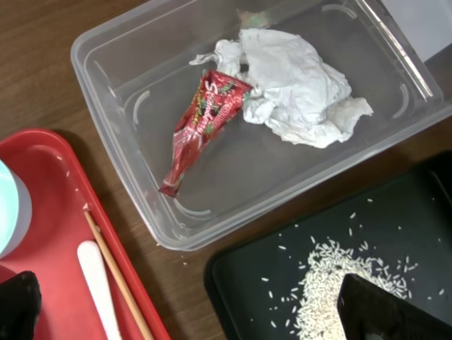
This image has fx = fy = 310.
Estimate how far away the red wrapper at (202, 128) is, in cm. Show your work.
Real size ≈ 13.3 cm
Edges: (168, 194), (230, 76)
Size in pixels = √((230 - 168)² + (194 - 76)²) = 133 px
Distance from the camera = focal length × real size / size in pixels = 310 × 13.3 / 133 = 31.0 cm
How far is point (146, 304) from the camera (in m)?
0.29
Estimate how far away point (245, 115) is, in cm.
31.6
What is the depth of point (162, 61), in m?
0.33
